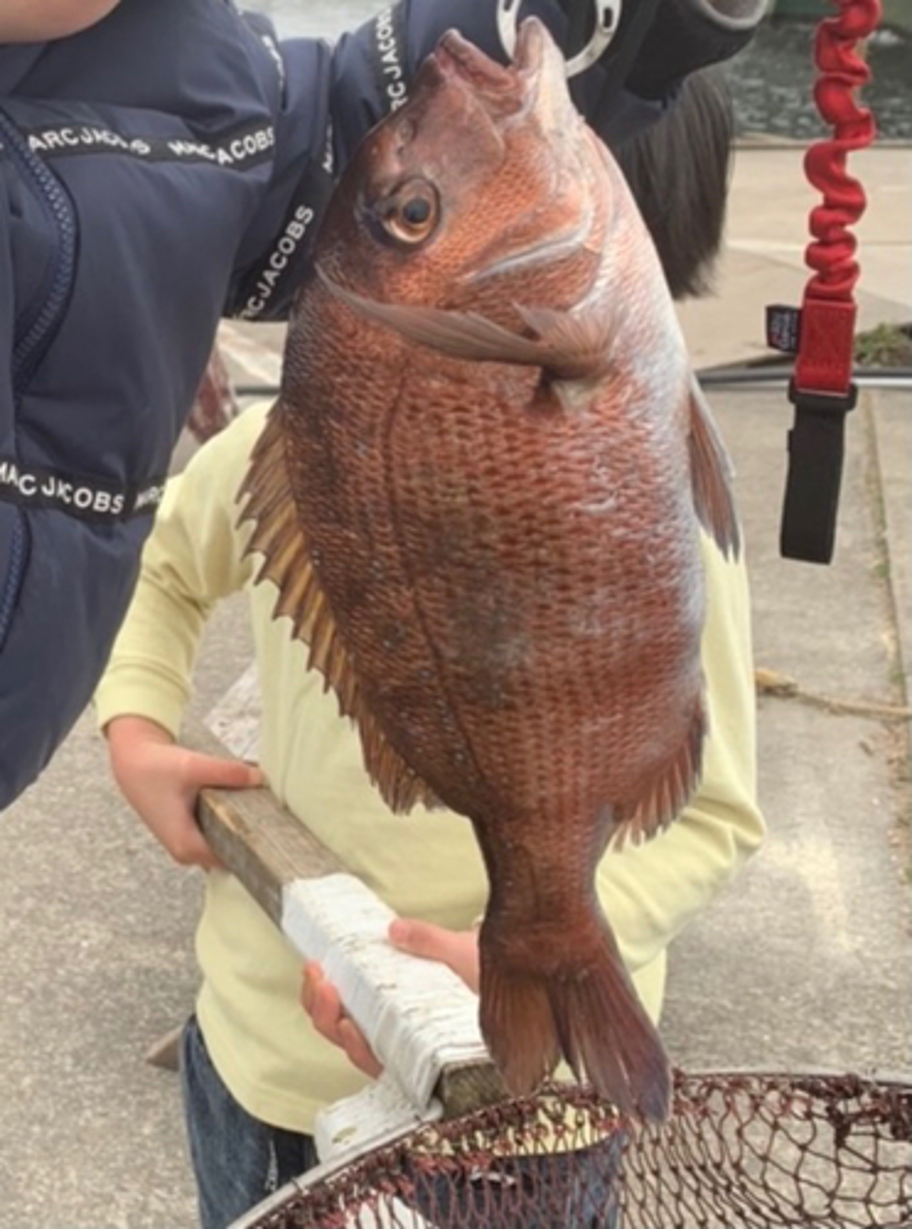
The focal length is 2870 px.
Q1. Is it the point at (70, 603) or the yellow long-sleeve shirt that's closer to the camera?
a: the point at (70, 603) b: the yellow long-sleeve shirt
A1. a

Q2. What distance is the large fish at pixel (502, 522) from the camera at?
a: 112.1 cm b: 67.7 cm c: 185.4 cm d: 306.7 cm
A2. a

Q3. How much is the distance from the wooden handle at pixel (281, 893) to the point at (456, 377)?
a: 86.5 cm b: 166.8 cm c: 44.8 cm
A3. c

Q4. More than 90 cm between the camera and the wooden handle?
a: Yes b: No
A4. a

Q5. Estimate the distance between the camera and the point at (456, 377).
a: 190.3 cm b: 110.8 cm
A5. b

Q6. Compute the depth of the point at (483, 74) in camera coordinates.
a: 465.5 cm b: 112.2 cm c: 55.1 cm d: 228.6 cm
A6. b

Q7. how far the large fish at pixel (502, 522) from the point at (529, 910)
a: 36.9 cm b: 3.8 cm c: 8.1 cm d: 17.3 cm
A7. d

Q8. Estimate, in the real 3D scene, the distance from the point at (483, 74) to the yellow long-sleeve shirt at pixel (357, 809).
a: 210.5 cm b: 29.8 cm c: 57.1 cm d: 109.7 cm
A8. c

